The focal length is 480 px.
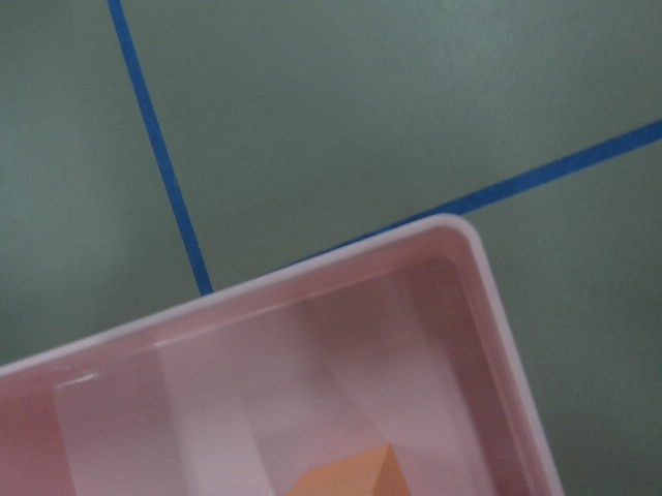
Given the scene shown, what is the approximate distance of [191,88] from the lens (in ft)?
1.178

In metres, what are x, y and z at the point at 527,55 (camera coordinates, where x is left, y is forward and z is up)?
(-0.121, 0.295, 0.119)

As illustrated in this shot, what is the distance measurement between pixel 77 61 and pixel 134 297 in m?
0.201

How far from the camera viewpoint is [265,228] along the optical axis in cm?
33.7

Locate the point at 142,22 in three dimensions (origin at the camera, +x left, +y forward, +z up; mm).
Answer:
(149, 375, 177)

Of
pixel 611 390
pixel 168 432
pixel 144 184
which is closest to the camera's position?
pixel 611 390

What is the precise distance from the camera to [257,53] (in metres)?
0.346

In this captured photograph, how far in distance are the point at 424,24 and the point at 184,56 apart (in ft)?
0.589

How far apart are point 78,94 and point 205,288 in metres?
0.197

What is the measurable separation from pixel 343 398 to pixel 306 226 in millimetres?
117

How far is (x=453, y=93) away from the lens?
1.005 feet

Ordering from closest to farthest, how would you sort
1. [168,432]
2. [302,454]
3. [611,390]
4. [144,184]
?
[611,390] → [302,454] → [168,432] → [144,184]

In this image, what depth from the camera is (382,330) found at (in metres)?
0.307

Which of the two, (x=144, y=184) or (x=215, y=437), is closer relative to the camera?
(x=215, y=437)

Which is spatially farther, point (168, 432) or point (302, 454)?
point (168, 432)

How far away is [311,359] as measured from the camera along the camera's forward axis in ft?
1.044

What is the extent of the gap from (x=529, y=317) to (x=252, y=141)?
0.719 feet

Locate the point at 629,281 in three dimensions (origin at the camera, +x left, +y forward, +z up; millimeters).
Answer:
(-171, 274, -20)

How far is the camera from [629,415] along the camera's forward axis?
27.0cm

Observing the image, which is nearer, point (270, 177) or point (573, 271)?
point (573, 271)

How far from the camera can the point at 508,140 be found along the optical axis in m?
0.296

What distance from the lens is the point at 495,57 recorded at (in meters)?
0.300

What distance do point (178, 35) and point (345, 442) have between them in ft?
1.051
